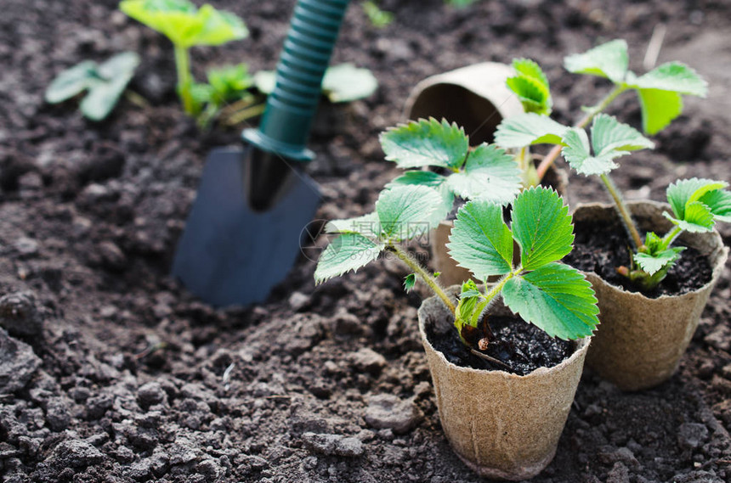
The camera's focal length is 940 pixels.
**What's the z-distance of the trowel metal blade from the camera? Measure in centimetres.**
62.9

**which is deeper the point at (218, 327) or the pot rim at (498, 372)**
point at (218, 327)

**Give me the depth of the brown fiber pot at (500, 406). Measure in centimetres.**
42.3

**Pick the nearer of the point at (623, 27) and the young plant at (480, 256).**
young plant at (480, 256)

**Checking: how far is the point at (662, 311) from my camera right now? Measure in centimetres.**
45.4

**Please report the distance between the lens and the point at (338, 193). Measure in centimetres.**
63.6

